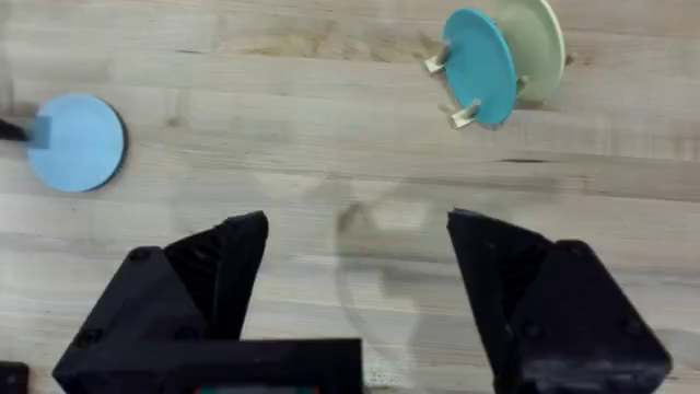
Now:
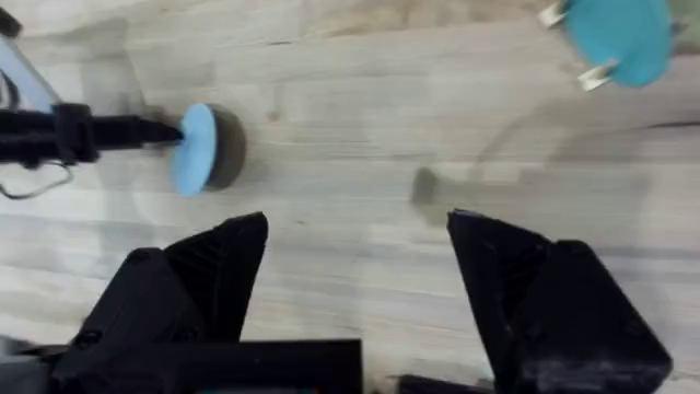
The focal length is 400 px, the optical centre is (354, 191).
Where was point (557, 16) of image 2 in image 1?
[438, 66]
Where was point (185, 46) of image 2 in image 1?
[78, 39]
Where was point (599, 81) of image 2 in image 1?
[467, 121]
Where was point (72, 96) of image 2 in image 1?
out of view
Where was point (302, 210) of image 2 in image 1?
[195, 219]
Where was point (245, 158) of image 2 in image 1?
[136, 161]
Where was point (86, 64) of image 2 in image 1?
out of view
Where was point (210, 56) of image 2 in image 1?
[108, 53]
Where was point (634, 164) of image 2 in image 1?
[492, 190]
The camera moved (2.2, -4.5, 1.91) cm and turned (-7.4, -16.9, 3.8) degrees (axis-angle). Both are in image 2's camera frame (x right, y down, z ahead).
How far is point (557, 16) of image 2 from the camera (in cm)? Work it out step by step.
Same point in image 1: (438, 66)
Lens distortion: small
Without the rotation = (438, 66) rotated by (7.4, 16.9, -3.8) degrees = (570, -23)
Disparity in y = -23 - 16 = -39 px
Pixels from centre = -23 - 191 = -214 px
Depth = (focal length · move down - pixels from centre · move ahead) / disparity = (400 · (-4.5) - (-214) · 1.91) / (-39) = (-1800 - (-408.74)) / (-39) = -1391.26 / (-39) = 35.7 cm
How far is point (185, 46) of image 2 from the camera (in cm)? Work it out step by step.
Same point in image 1: (78, 39)
Lens distortion: small
Without the rotation = (78, 39) rotated by (7.4, 16.9, -3.8) degrees = (208, 17)
Disparity in y = 17 - 46 = -29 px
Pixels from centre = 17 - 191 = -174 px
Depth = (focal length · move down - pixels from centre · move ahead) / disparity = (400 · (-4.5) - (-174) · 1.91) / (-29) = (-1800 - (-332.34)) / (-29) = -1467.66 / (-29) = 50.6 cm
